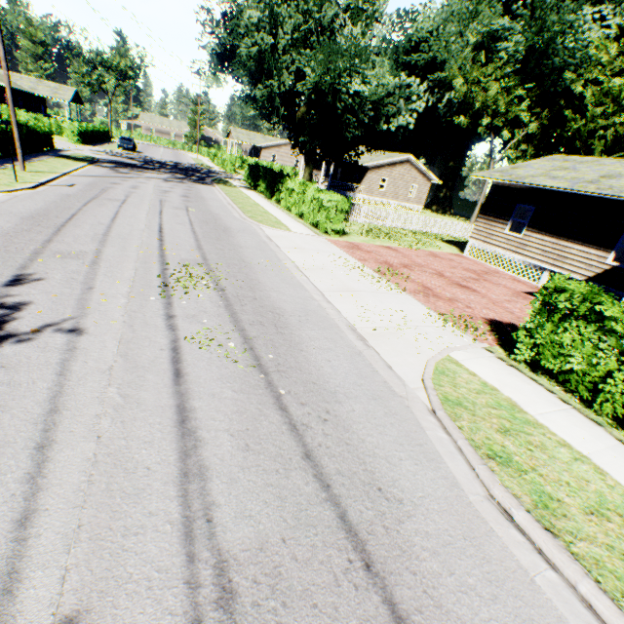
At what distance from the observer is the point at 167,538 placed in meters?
2.78

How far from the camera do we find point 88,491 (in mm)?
2992

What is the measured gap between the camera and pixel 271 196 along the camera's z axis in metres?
26.4

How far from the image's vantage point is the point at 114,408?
12.9ft

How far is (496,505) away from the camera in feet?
12.4

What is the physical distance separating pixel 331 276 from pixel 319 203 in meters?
7.90

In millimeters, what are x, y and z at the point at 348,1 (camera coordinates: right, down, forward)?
(2173, -18460, 18547)

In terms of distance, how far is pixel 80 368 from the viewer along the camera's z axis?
441 centimetres

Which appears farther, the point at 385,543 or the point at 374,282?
the point at 374,282

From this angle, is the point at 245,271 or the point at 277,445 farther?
the point at 245,271

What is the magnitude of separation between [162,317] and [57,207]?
361 inches

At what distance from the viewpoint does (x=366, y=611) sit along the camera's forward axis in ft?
8.53

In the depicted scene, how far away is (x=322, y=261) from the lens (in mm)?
11625

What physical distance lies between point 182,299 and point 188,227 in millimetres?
6701

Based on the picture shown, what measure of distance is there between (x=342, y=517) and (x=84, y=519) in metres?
2.42

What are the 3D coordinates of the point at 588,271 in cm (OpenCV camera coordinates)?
(1235, -181, 1394)

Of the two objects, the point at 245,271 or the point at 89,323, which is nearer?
the point at 89,323

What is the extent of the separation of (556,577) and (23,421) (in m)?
5.91

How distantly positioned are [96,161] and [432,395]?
30551 mm

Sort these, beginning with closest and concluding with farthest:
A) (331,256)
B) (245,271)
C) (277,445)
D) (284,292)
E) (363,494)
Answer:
1. (363,494)
2. (277,445)
3. (284,292)
4. (245,271)
5. (331,256)

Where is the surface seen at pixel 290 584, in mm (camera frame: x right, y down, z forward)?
(-187, 2323, 2660)

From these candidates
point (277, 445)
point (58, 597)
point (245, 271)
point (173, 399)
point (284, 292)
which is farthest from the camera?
point (245, 271)

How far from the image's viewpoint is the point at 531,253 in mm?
16094
